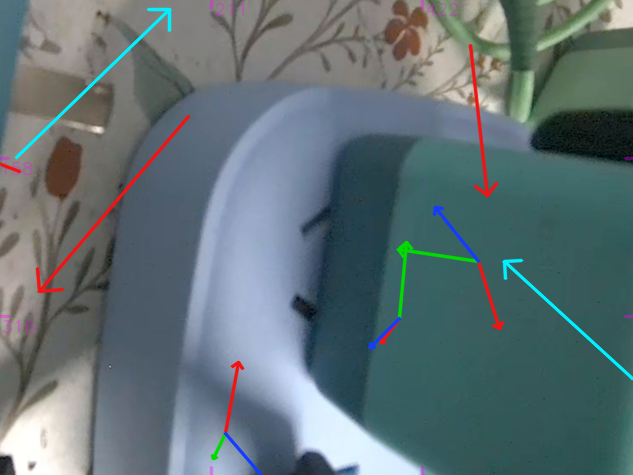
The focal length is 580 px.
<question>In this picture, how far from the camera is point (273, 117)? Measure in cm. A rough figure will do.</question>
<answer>About 9 cm.</answer>
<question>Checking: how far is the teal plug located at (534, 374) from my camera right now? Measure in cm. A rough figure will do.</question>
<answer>About 7 cm.</answer>
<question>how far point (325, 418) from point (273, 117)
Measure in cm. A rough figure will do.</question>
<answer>About 5 cm.</answer>
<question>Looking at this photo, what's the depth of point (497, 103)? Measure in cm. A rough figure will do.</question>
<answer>About 18 cm.</answer>
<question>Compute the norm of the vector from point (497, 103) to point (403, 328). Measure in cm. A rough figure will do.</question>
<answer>About 11 cm.</answer>
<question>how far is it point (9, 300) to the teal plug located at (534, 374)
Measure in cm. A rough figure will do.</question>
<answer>About 8 cm.</answer>
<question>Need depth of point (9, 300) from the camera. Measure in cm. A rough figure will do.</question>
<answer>About 9 cm.</answer>
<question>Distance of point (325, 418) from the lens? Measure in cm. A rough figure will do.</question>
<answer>About 11 cm.</answer>
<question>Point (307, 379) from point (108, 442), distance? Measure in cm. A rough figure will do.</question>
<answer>About 4 cm.</answer>
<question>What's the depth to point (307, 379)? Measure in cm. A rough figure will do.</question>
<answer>About 10 cm.</answer>
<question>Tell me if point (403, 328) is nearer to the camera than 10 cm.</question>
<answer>Yep.</answer>
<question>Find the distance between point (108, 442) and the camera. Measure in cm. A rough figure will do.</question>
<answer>About 10 cm.</answer>
